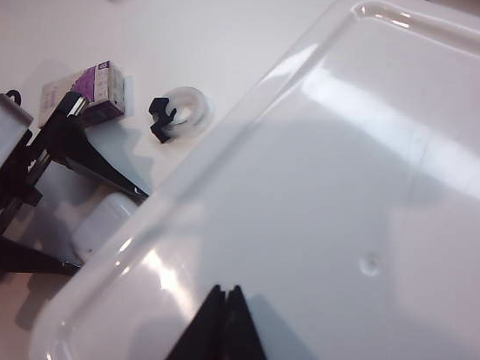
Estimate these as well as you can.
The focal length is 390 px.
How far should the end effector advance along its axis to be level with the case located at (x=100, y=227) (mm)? 166
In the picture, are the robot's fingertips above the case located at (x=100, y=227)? no
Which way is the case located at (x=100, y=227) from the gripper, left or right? left
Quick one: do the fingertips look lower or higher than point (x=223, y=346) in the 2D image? higher
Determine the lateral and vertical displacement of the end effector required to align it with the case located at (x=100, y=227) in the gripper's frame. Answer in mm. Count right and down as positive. (-122, 130)
